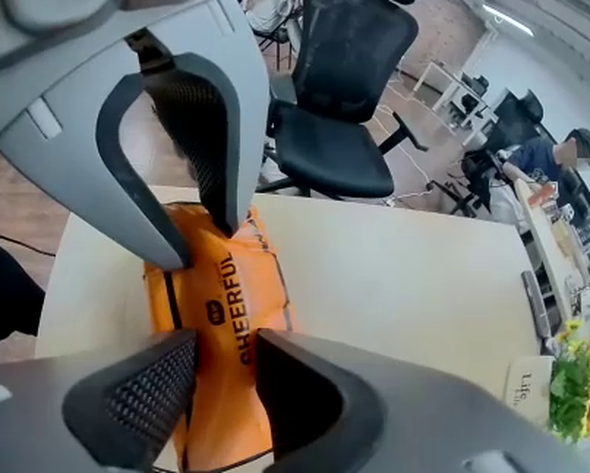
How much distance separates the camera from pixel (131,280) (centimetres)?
14.8

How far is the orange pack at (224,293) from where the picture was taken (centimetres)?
9.5

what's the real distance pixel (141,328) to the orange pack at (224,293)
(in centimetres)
10.6

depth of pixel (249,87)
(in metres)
0.097

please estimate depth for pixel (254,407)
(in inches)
3.6

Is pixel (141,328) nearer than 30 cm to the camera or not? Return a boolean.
True

